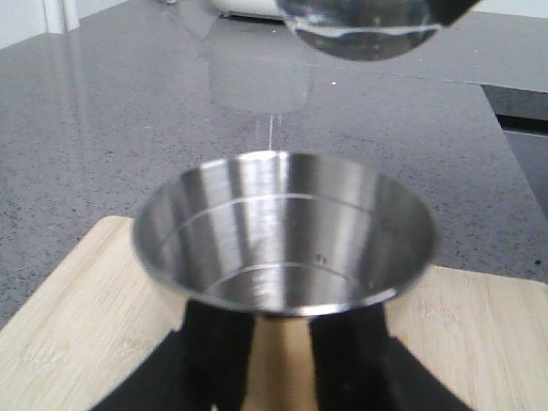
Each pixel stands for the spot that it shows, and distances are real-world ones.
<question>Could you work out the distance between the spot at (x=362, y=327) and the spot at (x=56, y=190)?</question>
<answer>roughly 372 millimetres</answer>
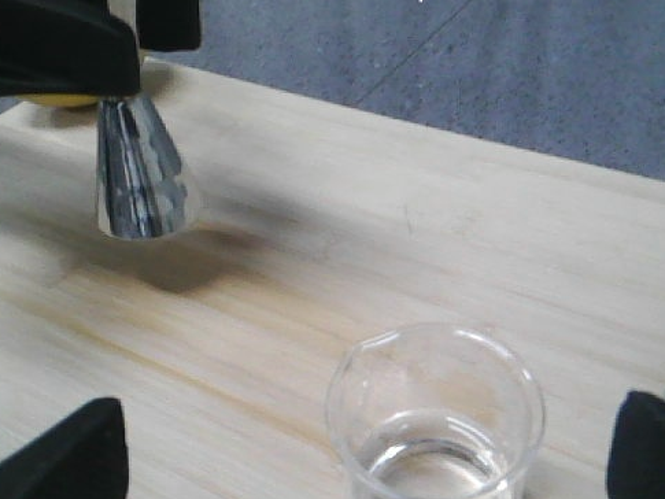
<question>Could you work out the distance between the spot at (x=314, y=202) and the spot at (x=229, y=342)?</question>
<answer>roughly 87 millimetres</answer>
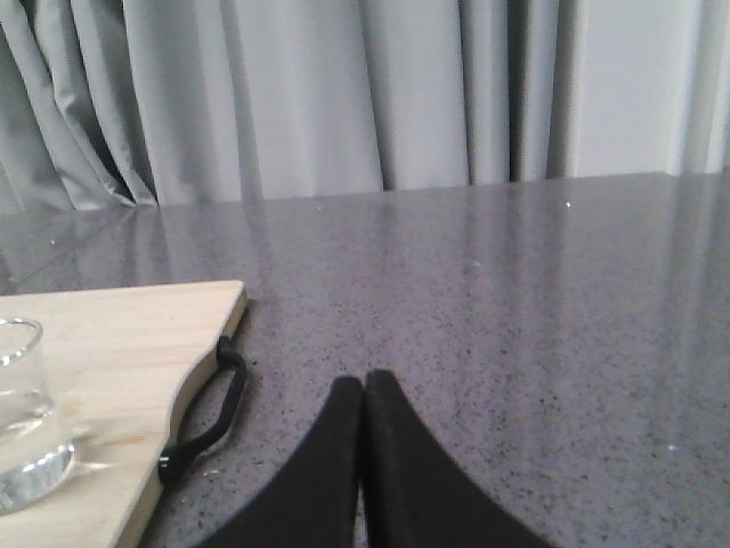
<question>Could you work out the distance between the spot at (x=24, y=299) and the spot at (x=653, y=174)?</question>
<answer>roughly 693 millimetres</answer>
